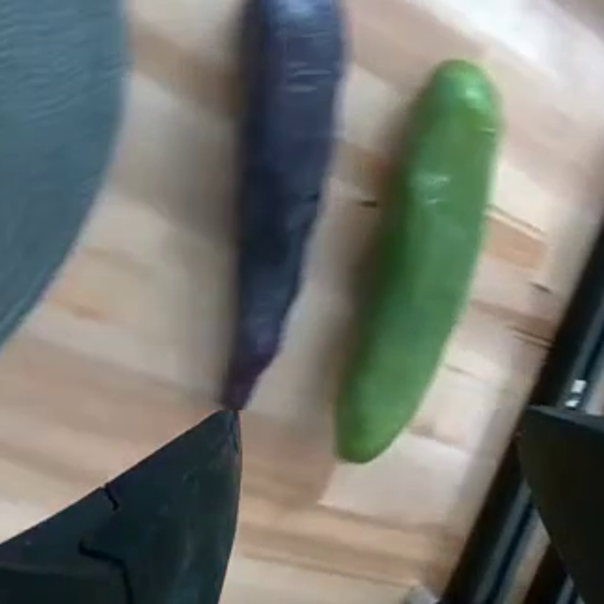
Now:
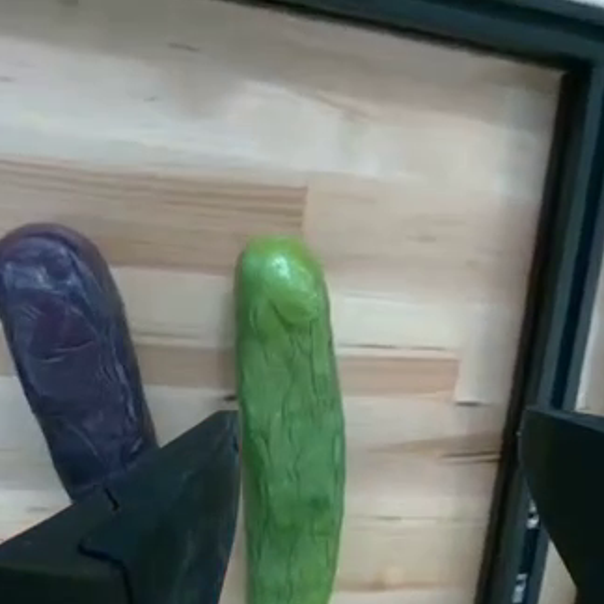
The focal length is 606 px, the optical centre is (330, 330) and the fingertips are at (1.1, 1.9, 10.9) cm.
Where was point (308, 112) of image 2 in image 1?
out of view
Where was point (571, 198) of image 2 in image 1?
out of view
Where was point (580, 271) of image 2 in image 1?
out of view
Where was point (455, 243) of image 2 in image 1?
[568, 143]
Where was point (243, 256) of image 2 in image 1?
[440, 70]
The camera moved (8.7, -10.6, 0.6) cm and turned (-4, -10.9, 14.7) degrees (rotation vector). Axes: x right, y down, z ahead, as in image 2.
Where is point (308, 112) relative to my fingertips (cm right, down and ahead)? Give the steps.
In image 1: out of view, so can't triangulate
Estimated depth ≈ 22.9 cm
Right of the camera = (x - centre x) × depth / focal length = (308 - 330) × 22.9 / 606 = -0.8 cm
Down from the camera = (y - centre y) × depth / focal length = (112 - 330) × 22.9 / 606 = -8.2 cm
From the fingertips = (right, down, depth) - fingertips = (-0.8, -8.2, 22.9) - (1.1, 1.9, 10.9) = (-1.9, -10.1, 12.0) cm
Between the fingers? no
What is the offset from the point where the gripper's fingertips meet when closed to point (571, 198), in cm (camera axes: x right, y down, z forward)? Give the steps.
In image 1: out of view, so can't triangulate
Estimated depth ≈ 24.6 cm
Right of the camera = (x - centre x) × depth / focal length = (571 - 330) × 24.6 / 606 = 9.8 cm
Down from the camera = (y - centre y) × depth / focal length = (198 - 330) × 24.6 / 606 = -5.4 cm
From the fingertips = (right, down, depth) - fingertips = (9.8, -5.4, 24.6) - (1.1, 1.9, 10.9) = (8.7, -7.3, 13.7) cm
Between the fingers? no
